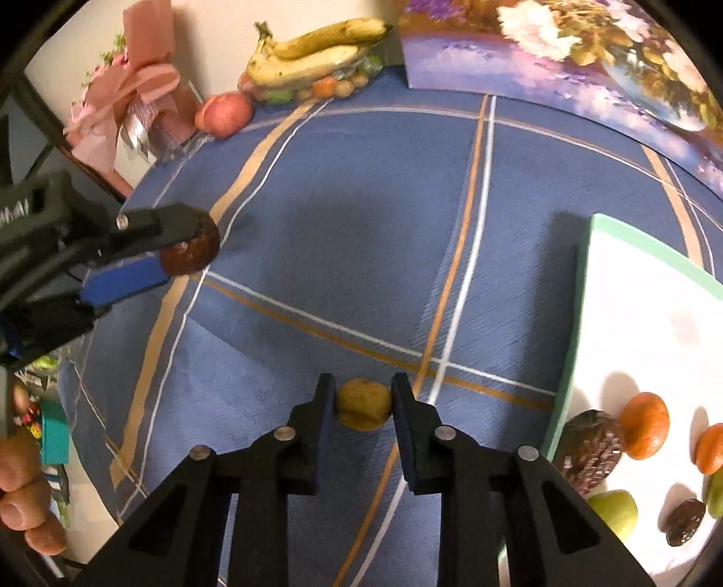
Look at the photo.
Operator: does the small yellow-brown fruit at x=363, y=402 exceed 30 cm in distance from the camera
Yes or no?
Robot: No.
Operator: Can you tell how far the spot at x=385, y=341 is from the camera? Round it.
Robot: The spot at x=385, y=341 lies at roughly 15 cm from the camera.
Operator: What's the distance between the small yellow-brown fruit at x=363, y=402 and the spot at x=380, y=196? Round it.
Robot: Going straight from the small yellow-brown fruit at x=363, y=402 to the spot at x=380, y=196 covers 15 cm.
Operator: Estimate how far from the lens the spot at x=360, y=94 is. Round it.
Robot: The spot at x=360, y=94 is at a depth of 27 cm.
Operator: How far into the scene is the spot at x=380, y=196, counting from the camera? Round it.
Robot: The camera is separated from the spot at x=380, y=196 by 19 cm.
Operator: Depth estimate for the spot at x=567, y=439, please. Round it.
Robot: Measured from the camera, the spot at x=567, y=439 is 9 cm away.
